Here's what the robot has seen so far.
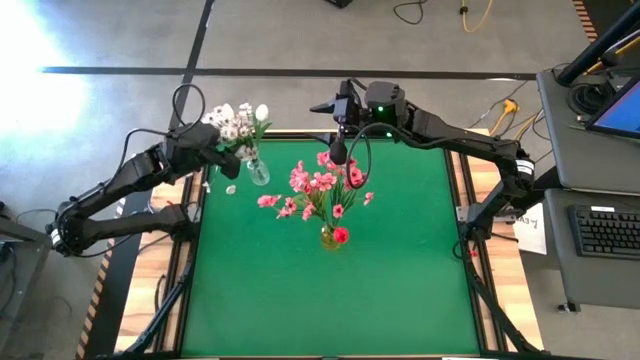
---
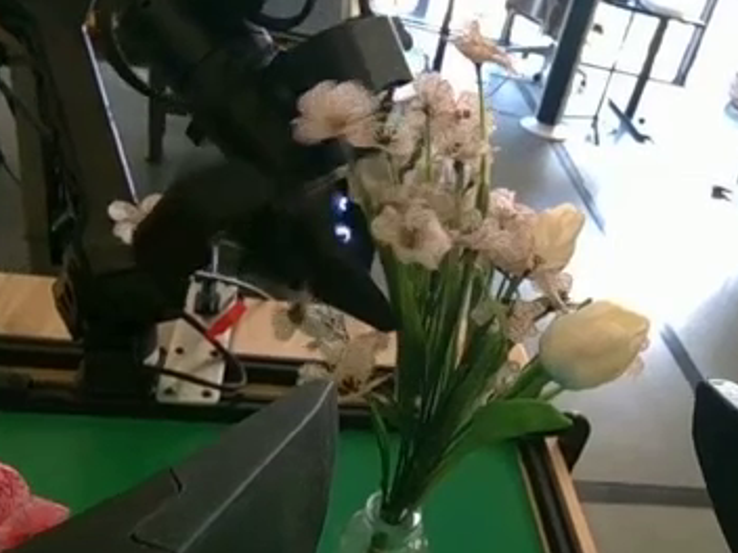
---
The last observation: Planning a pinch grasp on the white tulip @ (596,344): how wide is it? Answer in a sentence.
Edge to edge, the white tulip @ (596,344) spans 1.2 inches.
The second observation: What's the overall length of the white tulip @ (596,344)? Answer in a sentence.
The actual length of the white tulip @ (596,344) is close to 1.9 inches.
